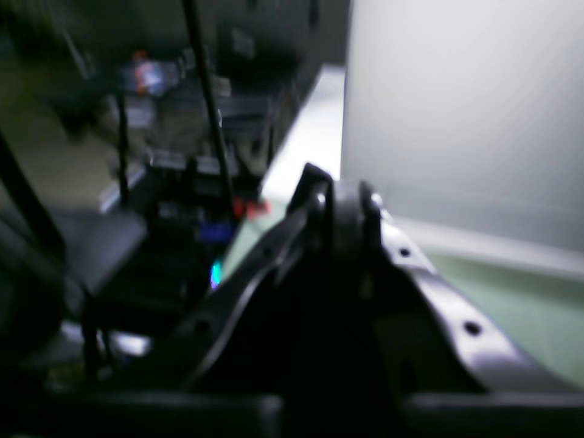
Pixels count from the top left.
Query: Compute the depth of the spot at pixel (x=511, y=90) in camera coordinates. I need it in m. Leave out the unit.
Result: 0.474
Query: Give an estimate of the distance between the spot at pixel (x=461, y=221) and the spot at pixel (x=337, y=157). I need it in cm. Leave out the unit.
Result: 38.4
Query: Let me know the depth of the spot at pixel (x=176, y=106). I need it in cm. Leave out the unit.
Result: 106.1
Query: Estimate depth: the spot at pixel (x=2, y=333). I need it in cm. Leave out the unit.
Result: 53.0
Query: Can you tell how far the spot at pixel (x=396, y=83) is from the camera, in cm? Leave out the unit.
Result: 52.8
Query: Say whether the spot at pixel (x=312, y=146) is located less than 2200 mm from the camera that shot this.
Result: yep
